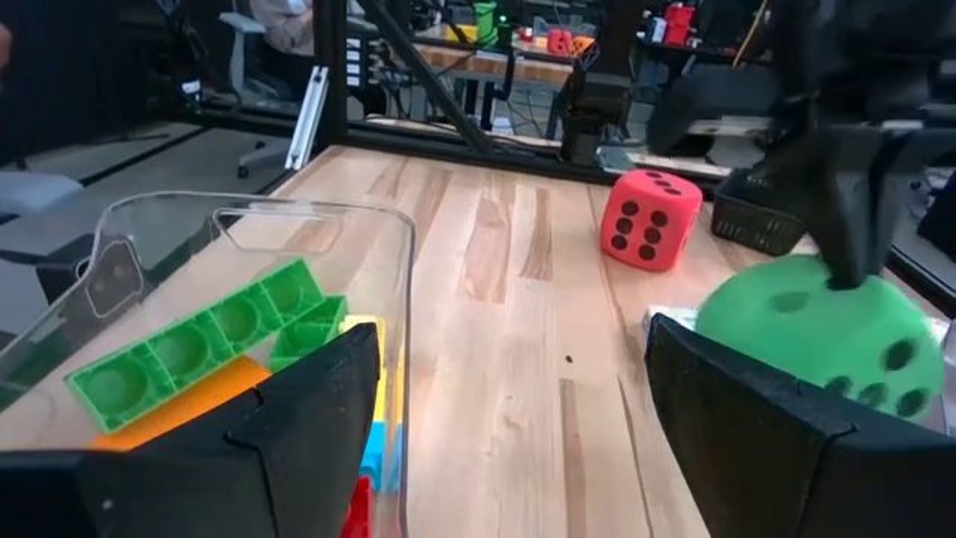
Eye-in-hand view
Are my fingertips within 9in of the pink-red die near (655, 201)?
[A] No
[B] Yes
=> A
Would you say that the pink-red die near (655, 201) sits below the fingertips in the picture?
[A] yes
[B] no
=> B
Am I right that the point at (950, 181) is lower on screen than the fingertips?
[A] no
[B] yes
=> A
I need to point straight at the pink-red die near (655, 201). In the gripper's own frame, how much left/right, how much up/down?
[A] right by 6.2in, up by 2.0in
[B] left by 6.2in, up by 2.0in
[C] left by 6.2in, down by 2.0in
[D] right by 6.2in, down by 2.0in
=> D
